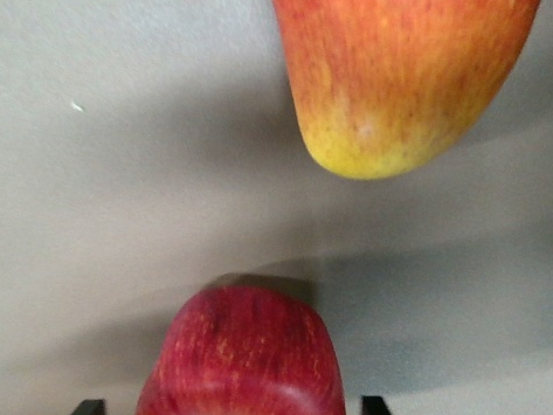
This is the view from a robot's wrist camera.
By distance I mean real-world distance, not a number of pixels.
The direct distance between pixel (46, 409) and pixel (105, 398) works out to 31 millimeters.
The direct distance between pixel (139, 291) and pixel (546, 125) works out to 158 millimeters.
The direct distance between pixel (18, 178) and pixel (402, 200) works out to 139 millimeters.
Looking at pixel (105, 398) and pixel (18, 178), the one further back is pixel (105, 398).
